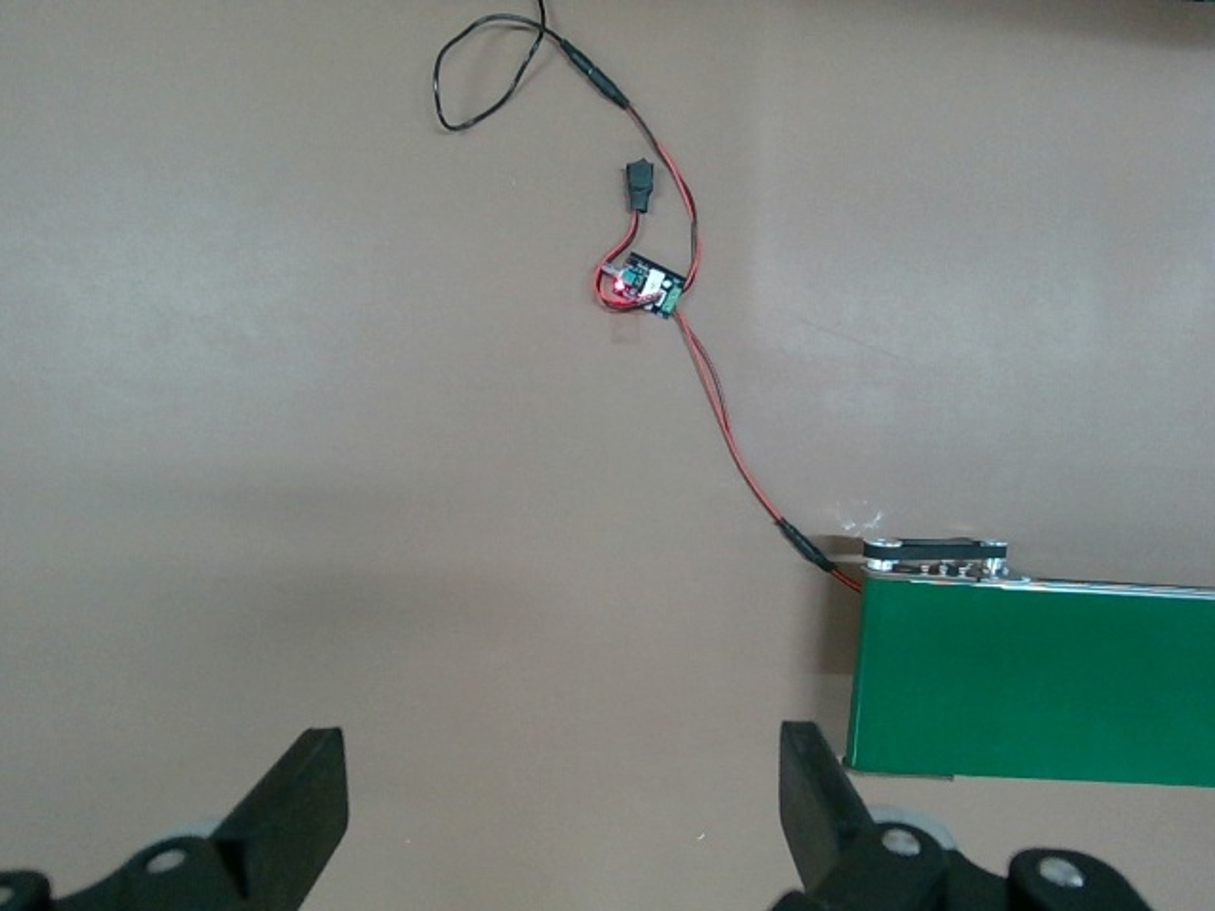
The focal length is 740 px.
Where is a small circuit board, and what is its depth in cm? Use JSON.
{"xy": [642, 279], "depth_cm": 57.4}
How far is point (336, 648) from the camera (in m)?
0.61
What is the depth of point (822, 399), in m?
0.60
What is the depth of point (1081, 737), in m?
0.55
